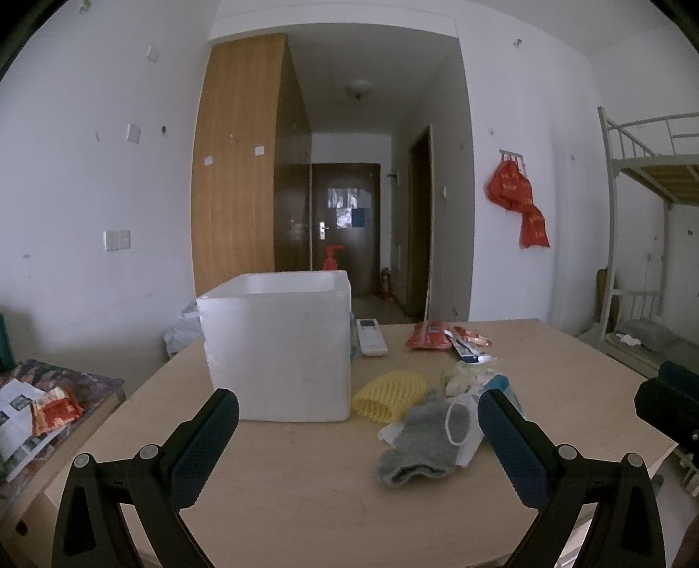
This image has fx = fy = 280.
**Check: the surface at (x=442, y=145) nearer than 0.94 m to camera?**
No.

**Would the surface at (x=170, y=185) be more than 2 m from the camera in this shot?**
No.

**Between the surface at (x=322, y=126) and the surface at (x=423, y=456), what's the distance?**
Approximately 4.20 m.

**Tell me the distance from the viewpoint to the surface at (x=369, y=342).**
Approximately 0.54 m.

**Estimate the camera's range to the surface at (x=432, y=521).**
Approximately 0.17 m.

